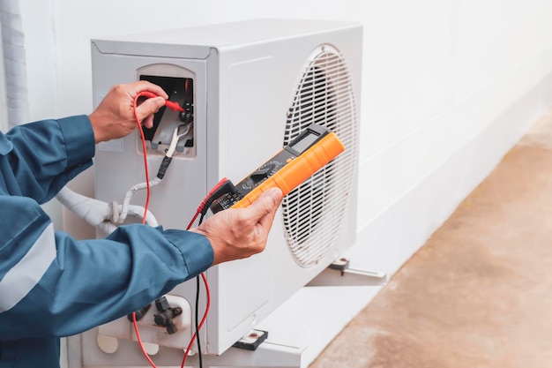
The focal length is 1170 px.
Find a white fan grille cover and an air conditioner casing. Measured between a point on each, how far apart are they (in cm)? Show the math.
White fan grille cover: pixel (335, 176), depth ≈ 226.6 cm
Air conditioner casing: pixel (239, 144), depth ≈ 188.6 cm
Difference across the image ≈ 18.2 cm
Depth difference = 226.6 - 188.6 = 38.0 cm
Distance = √(difference across the image² + depth difference²) = √(18.2² + 38.0²) = 42.1 cm
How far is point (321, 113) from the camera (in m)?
2.168
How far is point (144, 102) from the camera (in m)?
1.840
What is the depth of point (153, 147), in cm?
188.4
